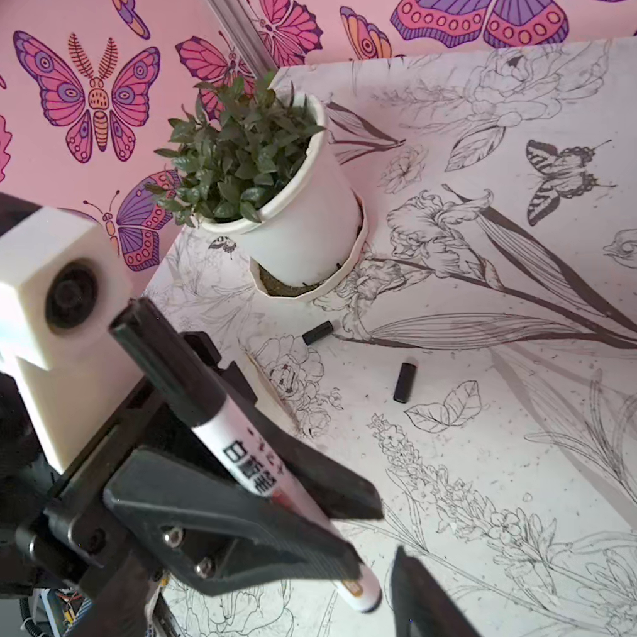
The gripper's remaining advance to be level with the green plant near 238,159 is 0.370 m.
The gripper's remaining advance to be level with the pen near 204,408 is 0.033 m.
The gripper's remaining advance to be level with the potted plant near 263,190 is 0.356 m.
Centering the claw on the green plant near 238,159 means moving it 0.022 m to the left and 0.051 m up.
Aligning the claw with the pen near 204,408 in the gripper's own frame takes 0.015 m to the left and 0.021 m up.
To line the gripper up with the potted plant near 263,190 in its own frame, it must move 0.027 m up.
